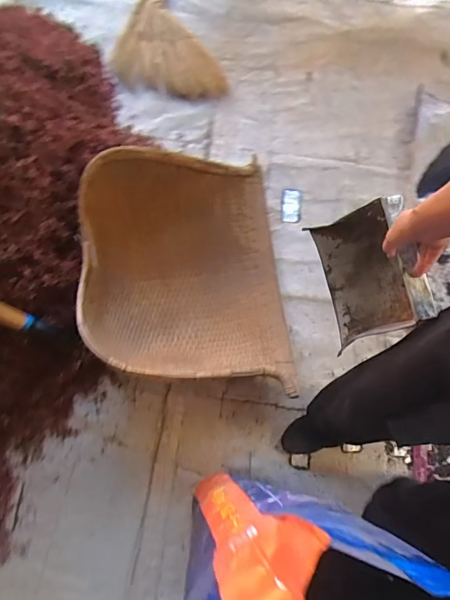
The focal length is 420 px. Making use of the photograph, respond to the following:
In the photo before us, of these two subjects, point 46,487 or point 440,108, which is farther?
point 440,108

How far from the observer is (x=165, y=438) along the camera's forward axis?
107.7 cm

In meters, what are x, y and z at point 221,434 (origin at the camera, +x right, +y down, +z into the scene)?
(-0.010, 0.350, 1.095)

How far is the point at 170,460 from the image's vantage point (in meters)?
1.062

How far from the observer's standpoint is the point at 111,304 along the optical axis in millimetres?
1124

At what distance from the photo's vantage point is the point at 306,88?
1471mm

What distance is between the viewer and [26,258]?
106.5 cm

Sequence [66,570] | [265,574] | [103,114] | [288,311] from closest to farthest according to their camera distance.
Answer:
[265,574] < [66,570] < [288,311] < [103,114]

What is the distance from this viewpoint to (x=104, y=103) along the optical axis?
1.373 m

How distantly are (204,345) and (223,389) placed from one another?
0.130 meters

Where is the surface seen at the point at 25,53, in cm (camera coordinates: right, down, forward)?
(-58.9, -72.9, 125.0)

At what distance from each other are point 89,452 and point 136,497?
0.529 feet

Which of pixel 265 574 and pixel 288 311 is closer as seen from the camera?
pixel 265 574

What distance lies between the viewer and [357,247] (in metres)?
0.799

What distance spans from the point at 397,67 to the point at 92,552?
1.769 m

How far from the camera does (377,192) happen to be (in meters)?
1.342

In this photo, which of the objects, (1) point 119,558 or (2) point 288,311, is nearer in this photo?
(1) point 119,558

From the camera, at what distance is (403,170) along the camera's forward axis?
1.380 metres

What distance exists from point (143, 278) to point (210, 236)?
0.762ft

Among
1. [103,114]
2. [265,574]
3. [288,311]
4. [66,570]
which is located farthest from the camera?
[103,114]

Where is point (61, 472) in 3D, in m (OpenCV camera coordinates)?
(-0.403, 0.426, 1.040)

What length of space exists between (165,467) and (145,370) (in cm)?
28.9

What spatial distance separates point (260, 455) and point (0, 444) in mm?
644
